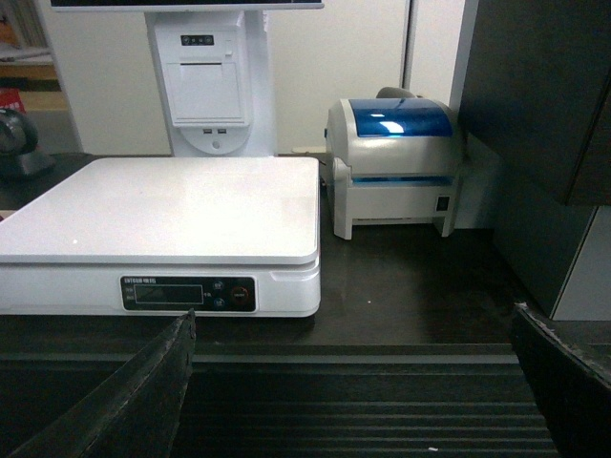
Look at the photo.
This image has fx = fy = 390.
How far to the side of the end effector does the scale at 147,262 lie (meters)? 0.169 to the left
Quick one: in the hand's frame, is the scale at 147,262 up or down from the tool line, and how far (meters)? 0.134 down
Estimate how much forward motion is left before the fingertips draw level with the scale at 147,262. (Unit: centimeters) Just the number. 22.5
